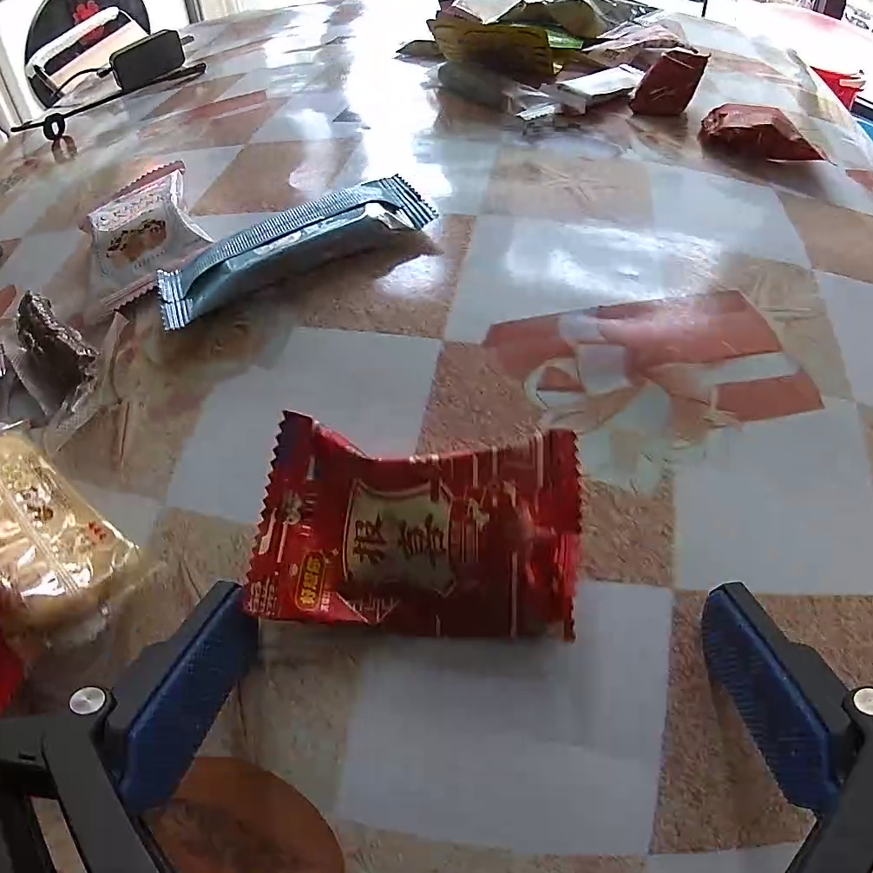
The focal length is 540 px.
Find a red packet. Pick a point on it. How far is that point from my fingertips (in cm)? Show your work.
Where the fingertips would meet: pixel (481, 580), depth: about 12.9 cm
Red packet: pixel (416, 534), depth: about 10.2 cm
Ahead = object depth - fingertip depth = 10.2 - 12.9 = -2.7 cm
Right of the fingertips: about -1.3 cm
Down from the fingertips: about -1.7 cm
Straight-line distance = sqrt(ahead^2 + right^2 + down^2) = sqrt((-2.7)^2 + (-1.3)^2 + (-1.7)^2) = 3.4 cm
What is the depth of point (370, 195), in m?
0.17
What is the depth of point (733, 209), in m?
0.19
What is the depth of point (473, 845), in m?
0.08
